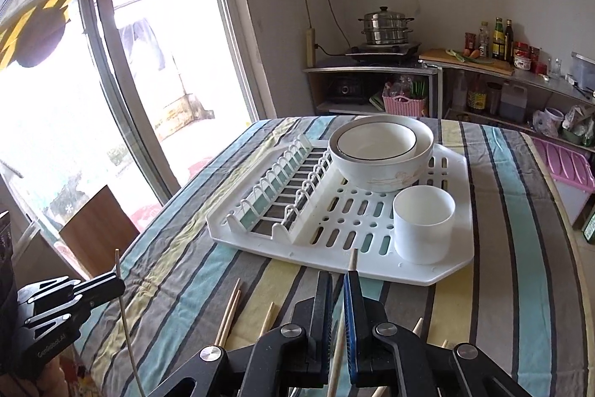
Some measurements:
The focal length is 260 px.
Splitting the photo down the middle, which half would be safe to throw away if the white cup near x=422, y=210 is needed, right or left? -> Left
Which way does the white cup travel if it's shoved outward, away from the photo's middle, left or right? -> Right
